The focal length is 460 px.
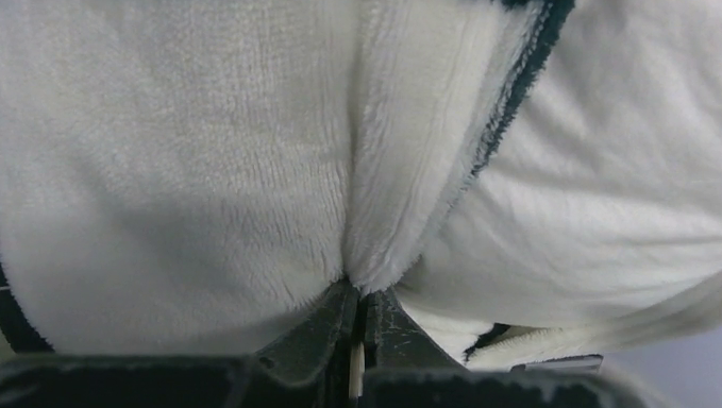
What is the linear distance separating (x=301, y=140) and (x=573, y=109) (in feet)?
0.21

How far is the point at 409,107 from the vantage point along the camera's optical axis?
0.314 ft

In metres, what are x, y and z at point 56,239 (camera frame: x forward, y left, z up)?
(0.118, 0.076, -0.009)

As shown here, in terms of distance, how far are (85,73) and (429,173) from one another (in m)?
0.08

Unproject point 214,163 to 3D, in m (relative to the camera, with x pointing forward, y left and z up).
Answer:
(0.104, 0.032, 0.009)

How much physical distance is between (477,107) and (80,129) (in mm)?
87

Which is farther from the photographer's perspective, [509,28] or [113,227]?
[113,227]

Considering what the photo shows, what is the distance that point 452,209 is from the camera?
0.379ft

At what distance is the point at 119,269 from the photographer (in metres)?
0.12

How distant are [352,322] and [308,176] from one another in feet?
0.11

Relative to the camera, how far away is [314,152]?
0.10m

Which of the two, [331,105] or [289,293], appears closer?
[331,105]

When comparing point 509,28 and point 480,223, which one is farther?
point 480,223

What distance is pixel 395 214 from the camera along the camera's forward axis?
107mm

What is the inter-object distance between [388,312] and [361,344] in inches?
0.48

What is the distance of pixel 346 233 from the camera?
4.42 inches

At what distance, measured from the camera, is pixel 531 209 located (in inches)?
4.54

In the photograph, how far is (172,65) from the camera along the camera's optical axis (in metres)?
0.10

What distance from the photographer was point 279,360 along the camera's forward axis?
78 millimetres

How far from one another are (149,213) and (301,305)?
4.4 cm

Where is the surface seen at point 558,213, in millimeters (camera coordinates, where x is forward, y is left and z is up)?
(115, -51, -2)
